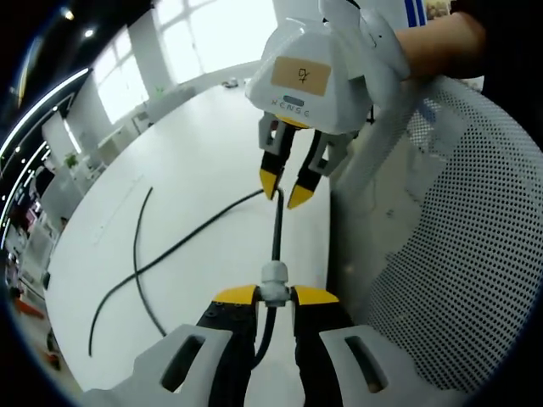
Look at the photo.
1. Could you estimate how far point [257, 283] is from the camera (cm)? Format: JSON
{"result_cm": 21.3}
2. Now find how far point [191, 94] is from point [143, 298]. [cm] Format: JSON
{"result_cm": 279.7}
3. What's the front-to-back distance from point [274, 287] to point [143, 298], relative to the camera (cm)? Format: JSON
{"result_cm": 10.0}
